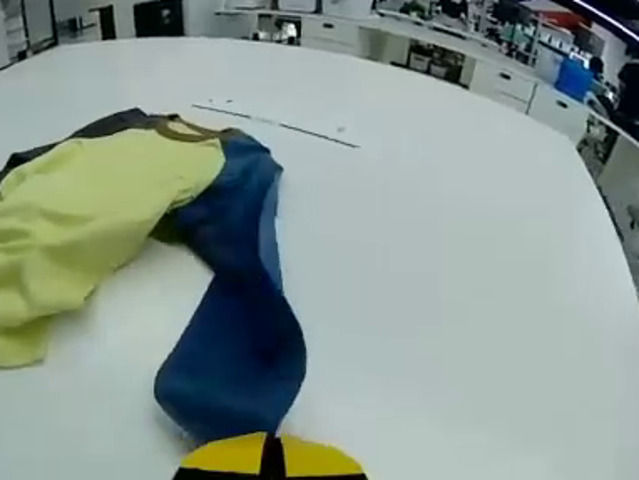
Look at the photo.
Does the surface at (405,241) lie beyond 60 cm of the camera? (yes/no)
=> No.
For this image, determine the depth of the surface at (470,161). I need it in cm.
=> 48.3
Farther one, the surface at (5,116) or the surface at (362,276)?
=> surface at (5,116)
What depth would a depth sensor at the camera report for the surface at (174,124)? I need it in cm.
=> 45.1
How far away from the viewer does the surface at (231,10) sit? I need it in cm.
=> 219.1
depth of the surface at (54,221)
I need it in cm.
=> 26.1
Estimate, in the real 3D scene, the distance from the surface at (405,241) to the surface at (362,276). I need it in cm.
=> 6.7
